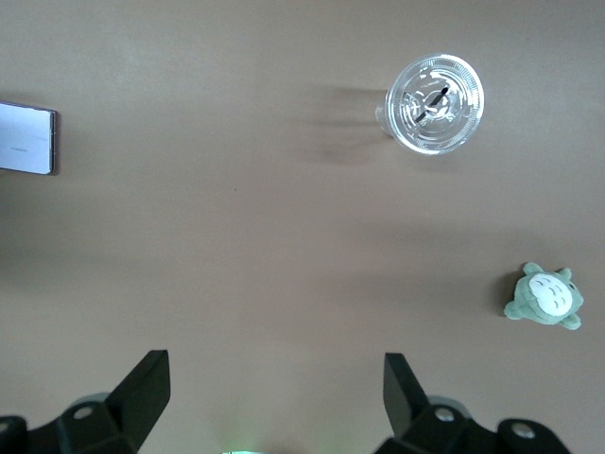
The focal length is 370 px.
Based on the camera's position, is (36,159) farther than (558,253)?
No

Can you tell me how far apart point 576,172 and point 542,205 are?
0.066 meters

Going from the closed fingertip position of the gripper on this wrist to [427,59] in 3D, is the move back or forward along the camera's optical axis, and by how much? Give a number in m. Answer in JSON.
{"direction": "forward", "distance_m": 0.186}

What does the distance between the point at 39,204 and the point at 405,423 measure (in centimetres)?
58.2

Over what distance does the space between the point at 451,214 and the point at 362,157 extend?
0.161 meters

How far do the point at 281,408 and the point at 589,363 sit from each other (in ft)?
1.750

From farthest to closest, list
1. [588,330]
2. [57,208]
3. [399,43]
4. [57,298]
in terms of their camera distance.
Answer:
[588,330], [57,298], [57,208], [399,43]

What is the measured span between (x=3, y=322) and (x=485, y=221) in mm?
756

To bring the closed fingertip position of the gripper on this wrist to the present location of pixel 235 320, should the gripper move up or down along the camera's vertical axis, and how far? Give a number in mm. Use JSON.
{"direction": "down", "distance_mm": 84}

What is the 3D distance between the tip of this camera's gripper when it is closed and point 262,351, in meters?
0.454

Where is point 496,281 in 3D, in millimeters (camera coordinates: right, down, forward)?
(304, 84, 577)

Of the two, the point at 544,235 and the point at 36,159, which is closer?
the point at 36,159

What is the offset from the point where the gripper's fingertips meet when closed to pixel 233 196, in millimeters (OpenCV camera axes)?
(-92, -106, 362)

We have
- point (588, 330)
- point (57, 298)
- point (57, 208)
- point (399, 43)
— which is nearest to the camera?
point (399, 43)

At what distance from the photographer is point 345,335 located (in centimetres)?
59.0

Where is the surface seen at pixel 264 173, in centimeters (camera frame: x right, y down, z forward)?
(-5.8, -7.8, 52.0)

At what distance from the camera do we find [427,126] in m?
0.373

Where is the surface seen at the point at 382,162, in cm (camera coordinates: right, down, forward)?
(11.1, -9.5, 52.3)

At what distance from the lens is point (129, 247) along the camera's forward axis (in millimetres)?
539

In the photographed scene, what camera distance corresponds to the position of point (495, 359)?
0.613 metres

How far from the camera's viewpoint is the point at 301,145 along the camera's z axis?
0.512 metres

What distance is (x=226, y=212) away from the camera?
1.744ft

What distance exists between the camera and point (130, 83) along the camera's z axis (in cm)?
48.3

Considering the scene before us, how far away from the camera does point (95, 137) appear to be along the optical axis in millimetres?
498

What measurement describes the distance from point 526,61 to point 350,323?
455mm

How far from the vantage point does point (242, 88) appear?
490 mm
